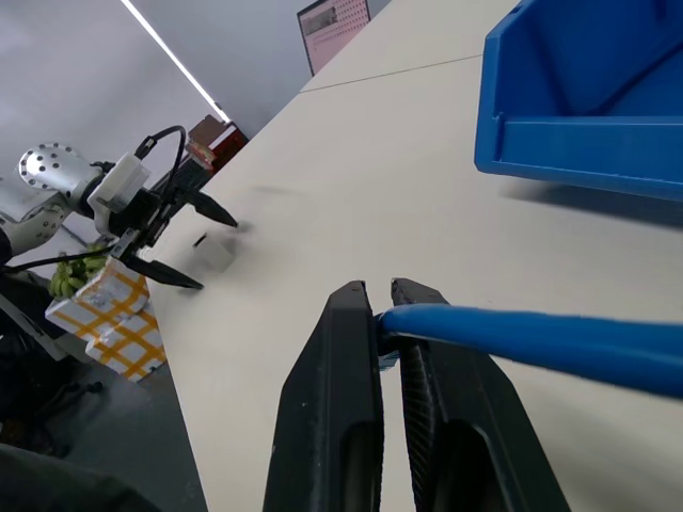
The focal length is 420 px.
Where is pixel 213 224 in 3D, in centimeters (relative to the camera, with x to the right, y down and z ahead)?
(-13.8, -4.1, 47.8)

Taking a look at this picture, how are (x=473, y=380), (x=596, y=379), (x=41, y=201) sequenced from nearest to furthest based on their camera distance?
1. (x=596, y=379)
2. (x=473, y=380)
3. (x=41, y=201)

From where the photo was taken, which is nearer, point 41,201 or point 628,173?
point 628,173

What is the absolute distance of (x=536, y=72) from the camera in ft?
0.612

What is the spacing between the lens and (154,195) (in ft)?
1.314

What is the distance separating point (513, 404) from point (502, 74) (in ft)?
0.532

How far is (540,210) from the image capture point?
21.0 centimetres

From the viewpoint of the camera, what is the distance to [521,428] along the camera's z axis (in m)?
0.060

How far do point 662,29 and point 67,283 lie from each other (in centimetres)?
172.3

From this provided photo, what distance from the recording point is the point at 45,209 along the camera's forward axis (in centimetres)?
37.8

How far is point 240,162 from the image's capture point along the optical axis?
1.948 feet

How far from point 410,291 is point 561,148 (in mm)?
114

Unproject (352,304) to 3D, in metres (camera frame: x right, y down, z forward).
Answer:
(0.003, 0.008, 0.080)

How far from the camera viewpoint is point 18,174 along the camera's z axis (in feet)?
1.225

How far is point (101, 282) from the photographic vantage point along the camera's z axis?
1.453 meters

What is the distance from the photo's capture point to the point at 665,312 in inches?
5.64

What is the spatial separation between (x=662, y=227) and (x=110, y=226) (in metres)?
0.404

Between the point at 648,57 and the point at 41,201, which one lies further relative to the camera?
the point at 41,201

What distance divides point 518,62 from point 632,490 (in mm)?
165

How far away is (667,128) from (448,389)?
0.407 ft

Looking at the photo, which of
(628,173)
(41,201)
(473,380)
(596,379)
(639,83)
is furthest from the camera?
(41,201)

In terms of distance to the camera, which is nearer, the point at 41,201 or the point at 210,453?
the point at 210,453

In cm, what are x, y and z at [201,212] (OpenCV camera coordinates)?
(-13.4, -4.8, 42.1)
